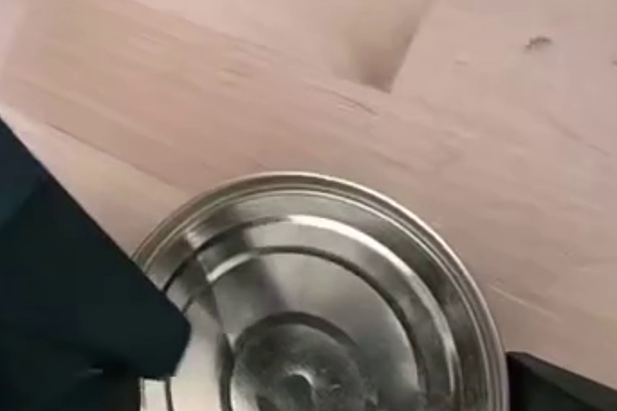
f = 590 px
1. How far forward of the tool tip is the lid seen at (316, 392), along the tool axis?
Still 0.012 metres.
